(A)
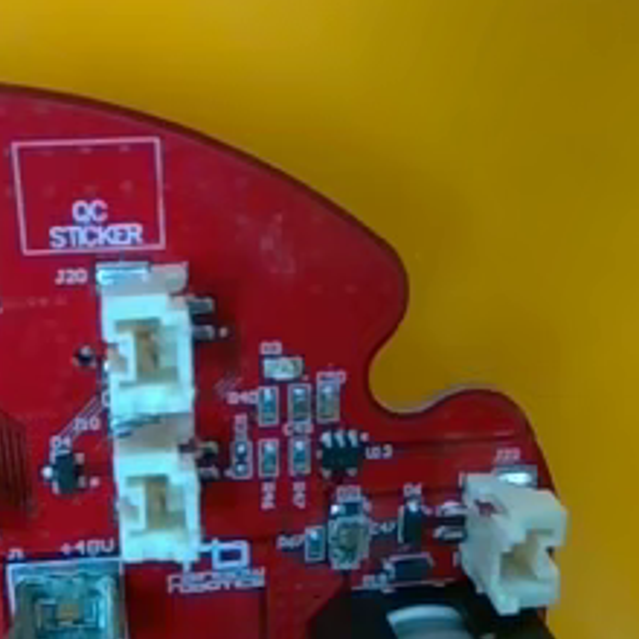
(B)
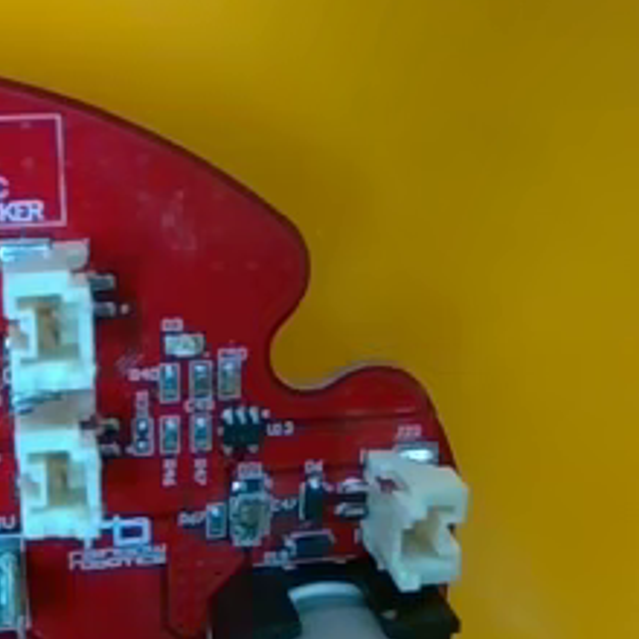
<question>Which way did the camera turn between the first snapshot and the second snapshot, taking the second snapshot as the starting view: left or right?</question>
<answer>left</answer>
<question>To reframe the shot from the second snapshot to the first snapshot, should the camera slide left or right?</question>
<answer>left</answer>
